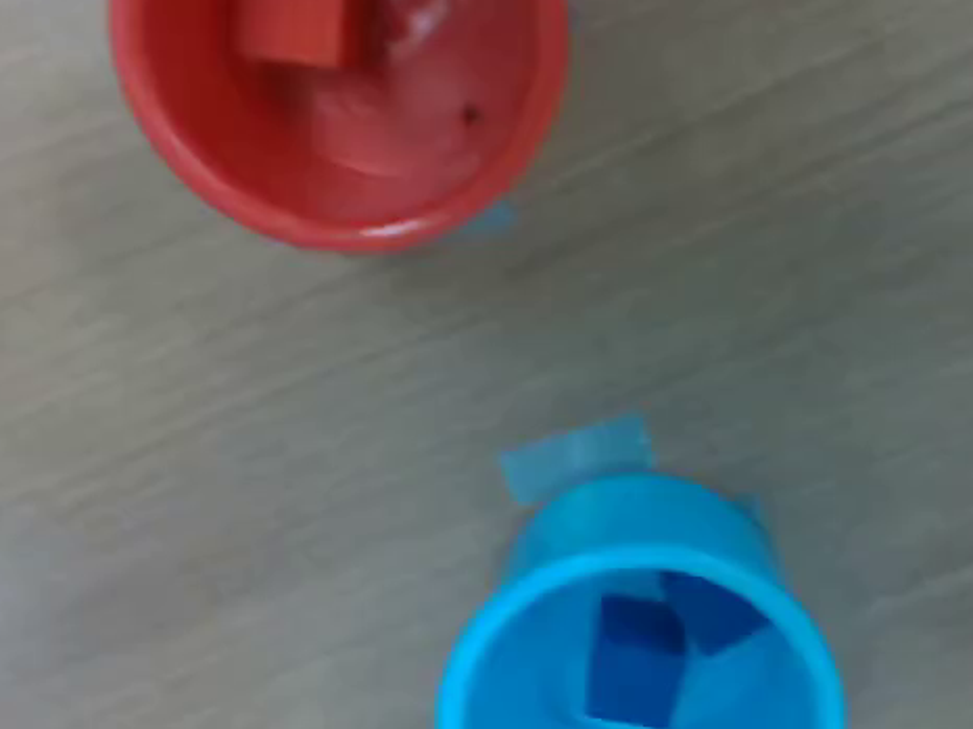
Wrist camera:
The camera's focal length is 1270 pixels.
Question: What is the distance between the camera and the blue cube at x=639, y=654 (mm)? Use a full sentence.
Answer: The blue cube at x=639, y=654 is at a depth of 354 mm.

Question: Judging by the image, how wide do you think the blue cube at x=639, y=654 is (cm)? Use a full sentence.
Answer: Edge to edge, the blue cube at x=639, y=654 spans 2.6 cm.

